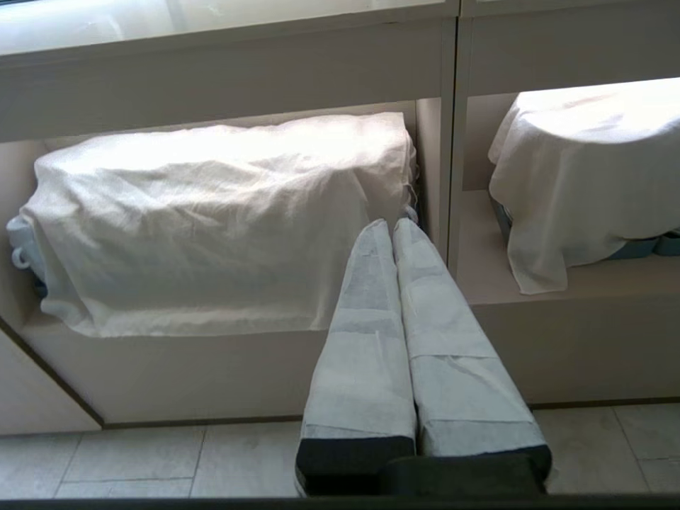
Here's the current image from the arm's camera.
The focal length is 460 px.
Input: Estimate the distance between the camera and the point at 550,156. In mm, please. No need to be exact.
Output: 775 mm
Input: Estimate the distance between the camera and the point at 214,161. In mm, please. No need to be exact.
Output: 877 mm
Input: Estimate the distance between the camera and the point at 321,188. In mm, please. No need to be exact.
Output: 802 mm
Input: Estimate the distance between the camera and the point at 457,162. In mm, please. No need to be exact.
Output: 637 mm
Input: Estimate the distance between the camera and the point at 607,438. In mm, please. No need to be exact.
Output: 1019 mm
